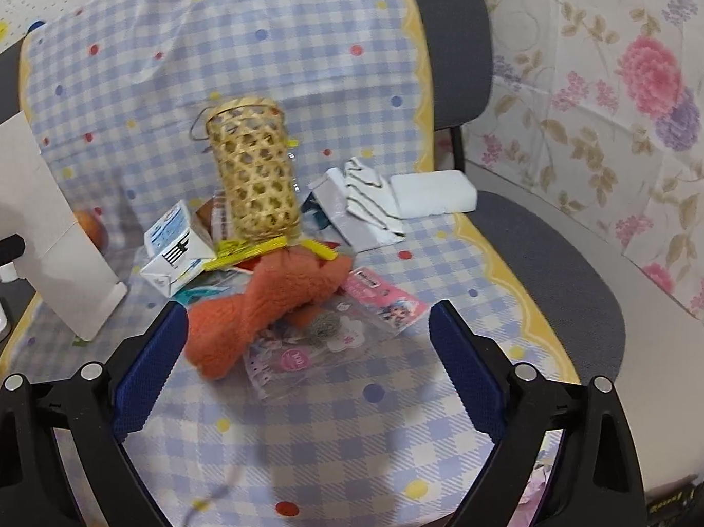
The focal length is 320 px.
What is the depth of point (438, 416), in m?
0.172
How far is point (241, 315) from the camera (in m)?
0.203
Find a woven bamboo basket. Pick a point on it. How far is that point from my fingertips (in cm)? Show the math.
Where the fingertips would meet: at (309, 305), depth ≈ 12.9 cm
Woven bamboo basket: at (245, 130), depth ≈ 30.0 cm
Forward = object depth - fingertip depth = 30.0 - 12.9 = 17.1 cm
Right of the fingertips ≈ -6.2 cm
Down from the fingertips ≈ -12.3 cm
Total distance = √(forward² + right² + down²) = √(17.1² + (-6.2)² + (-12.3)²) = 22.0 cm
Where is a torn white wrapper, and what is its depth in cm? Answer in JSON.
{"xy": [71, 290], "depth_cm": 23.3}
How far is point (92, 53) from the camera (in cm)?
29.2
